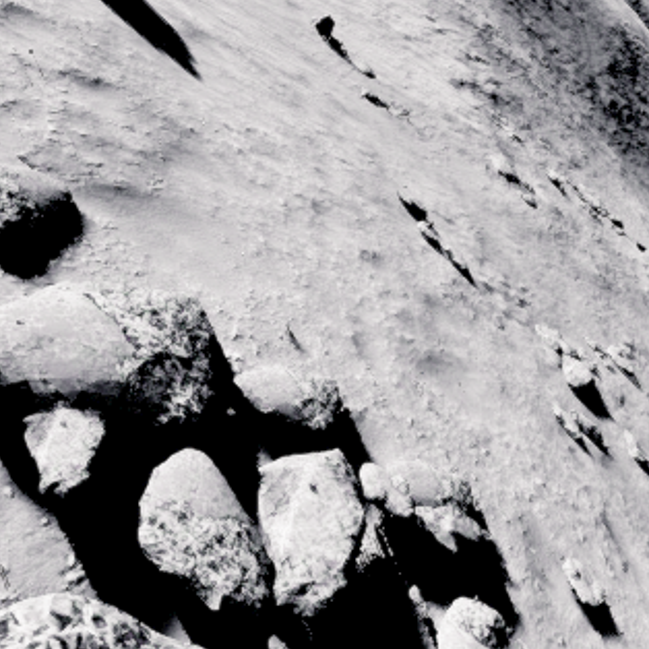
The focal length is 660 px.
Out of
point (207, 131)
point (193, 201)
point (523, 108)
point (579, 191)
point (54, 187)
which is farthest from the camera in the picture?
point (523, 108)

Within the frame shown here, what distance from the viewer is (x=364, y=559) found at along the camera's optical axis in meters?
5.15

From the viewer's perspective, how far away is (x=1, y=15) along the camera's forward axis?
7601 millimetres

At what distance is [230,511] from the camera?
166 inches

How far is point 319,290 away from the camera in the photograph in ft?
25.7

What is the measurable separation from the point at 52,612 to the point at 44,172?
13.5ft

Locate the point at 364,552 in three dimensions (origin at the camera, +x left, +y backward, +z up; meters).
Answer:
(-0.34, -5.21, -1.79)

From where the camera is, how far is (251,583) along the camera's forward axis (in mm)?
3873

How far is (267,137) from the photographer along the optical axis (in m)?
10.4

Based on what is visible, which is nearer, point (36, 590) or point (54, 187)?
point (36, 590)

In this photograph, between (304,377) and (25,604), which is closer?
(25,604)

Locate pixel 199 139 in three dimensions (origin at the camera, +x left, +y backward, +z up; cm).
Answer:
(150, -865, 233)

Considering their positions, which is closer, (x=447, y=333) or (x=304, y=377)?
(x=304, y=377)

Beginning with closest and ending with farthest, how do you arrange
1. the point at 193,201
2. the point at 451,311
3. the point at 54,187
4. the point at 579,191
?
the point at 54,187 → the point at 193,201 → the point at 451,311 → the point at 579,191

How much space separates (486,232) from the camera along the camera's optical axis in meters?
15.7

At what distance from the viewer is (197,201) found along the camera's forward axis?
24.4ft

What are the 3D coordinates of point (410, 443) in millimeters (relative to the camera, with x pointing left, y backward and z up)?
(-916, -6774, -1222)

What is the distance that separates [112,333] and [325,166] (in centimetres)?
730

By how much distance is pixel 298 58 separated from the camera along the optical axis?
1553 centimetres

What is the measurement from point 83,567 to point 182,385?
51.9 inches

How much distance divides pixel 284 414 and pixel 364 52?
61.8 ft

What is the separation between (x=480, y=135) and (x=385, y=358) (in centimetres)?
1866

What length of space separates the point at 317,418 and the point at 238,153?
4.87 m
